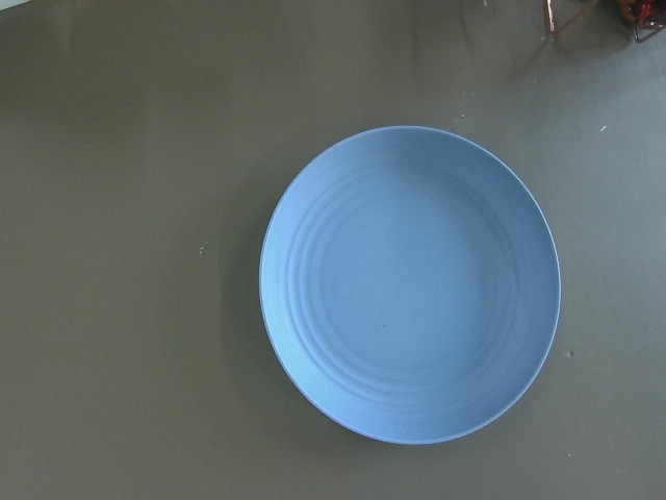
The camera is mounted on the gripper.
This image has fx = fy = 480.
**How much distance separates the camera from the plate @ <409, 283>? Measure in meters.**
0.369

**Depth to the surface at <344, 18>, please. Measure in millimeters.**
386

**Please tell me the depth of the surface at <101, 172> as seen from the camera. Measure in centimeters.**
33.6

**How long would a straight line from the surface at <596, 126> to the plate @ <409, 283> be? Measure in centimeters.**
22.4

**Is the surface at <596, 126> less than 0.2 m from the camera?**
No.

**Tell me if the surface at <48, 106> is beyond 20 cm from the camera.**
Yes.

